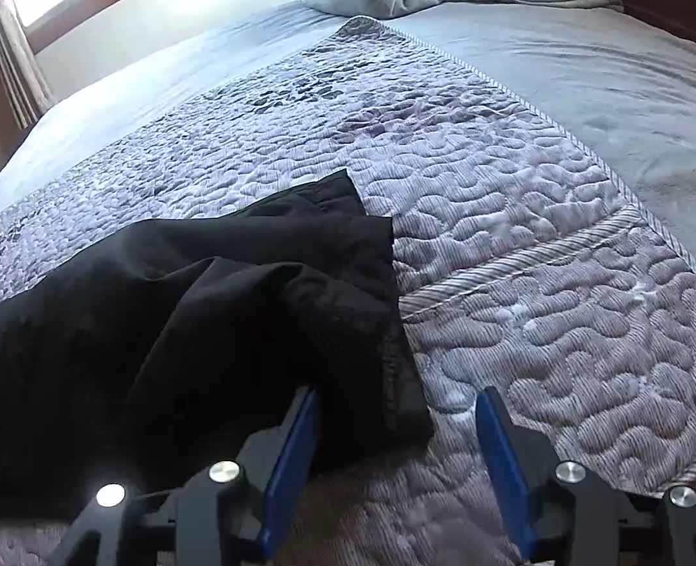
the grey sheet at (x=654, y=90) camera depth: 14.0 inches.
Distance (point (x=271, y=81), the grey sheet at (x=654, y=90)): 22.8 inches.
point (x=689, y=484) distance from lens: 5.0 inches.
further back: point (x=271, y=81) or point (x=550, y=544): Point (x=271, y=81).
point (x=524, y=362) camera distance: 7.5 inches.
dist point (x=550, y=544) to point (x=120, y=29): 91.9 inches.
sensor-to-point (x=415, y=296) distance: 9.3 inches.
